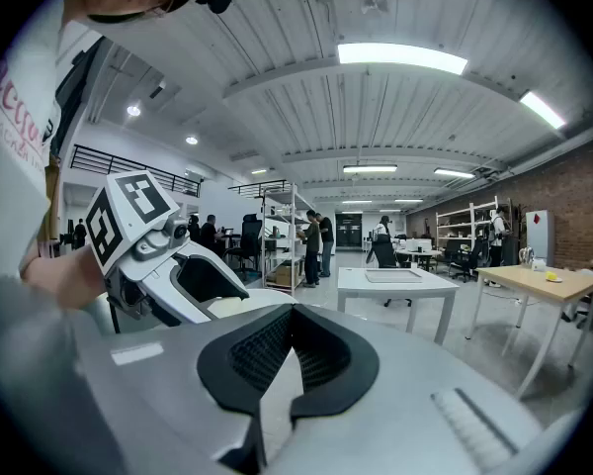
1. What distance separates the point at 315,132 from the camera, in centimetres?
221.5 centimetres
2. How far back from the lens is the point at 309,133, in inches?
88.6 inches
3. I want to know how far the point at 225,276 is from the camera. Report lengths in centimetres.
18.9 centimetres
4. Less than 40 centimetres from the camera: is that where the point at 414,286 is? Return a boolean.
False
